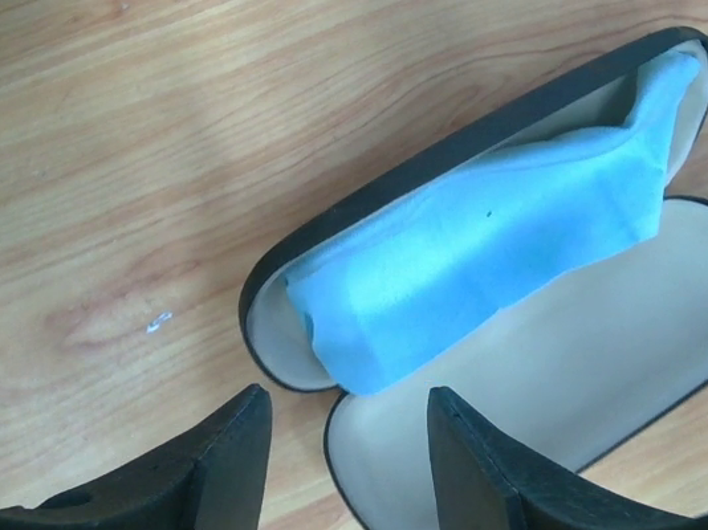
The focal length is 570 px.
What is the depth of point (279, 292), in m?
0.162
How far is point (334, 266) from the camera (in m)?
0.173
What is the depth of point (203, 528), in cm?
8.5
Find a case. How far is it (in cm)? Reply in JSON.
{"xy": [598, 351], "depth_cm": 19.7}
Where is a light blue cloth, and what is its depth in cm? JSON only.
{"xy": [548, 204], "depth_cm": 18.3}
